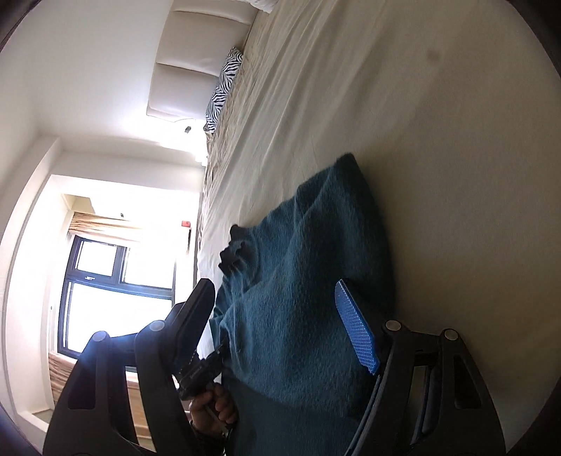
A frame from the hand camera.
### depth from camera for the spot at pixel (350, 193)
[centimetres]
15.7 centimetres from the camera.

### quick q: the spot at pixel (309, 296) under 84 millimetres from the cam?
No.

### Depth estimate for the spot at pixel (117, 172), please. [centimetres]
The spot at pixel (117, 172) sits about 182.8 centimetres away.

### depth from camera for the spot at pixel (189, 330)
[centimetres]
Roughly 7.8 centimetres.

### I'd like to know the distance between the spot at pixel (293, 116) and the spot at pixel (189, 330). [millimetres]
292 millimetres

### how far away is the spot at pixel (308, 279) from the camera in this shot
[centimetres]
Looks like 17.4 centimetres.

